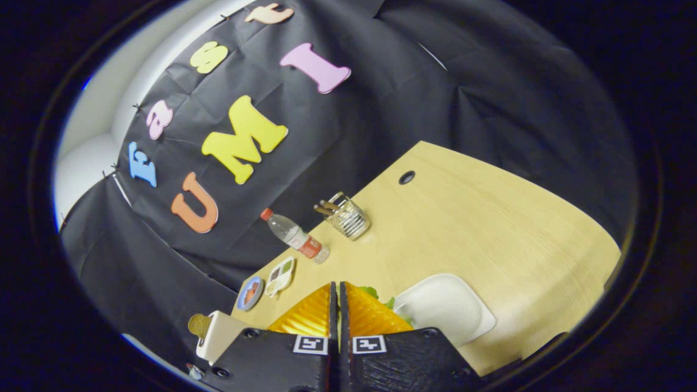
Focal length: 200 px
Is the surface at column 494, row 170 nearer the camera than the white tray at column 448, row 314, or is it the reverse? Return JSON. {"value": "white tray at column 448, row 314"}
Is the bottle at column 294, row 235 nearer the camera than the wood table at column 499, row 217, or is it the reverse? Return JSON. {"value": "wood table"}
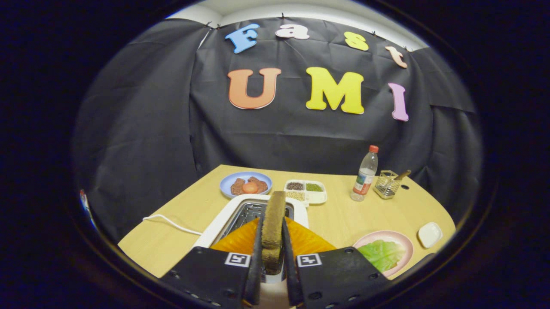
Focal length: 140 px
Is the toaster at column 228, row 219 nearer the camera than the counter at column 206, row 201, or is it the reverse? Return JSON. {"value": "toaster"}
Is the surface at column 340, row 197 nearer the camera than the bread at column 273, row 223, or is it the reverse? Return JSON. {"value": "bread at column 273, row 223"}
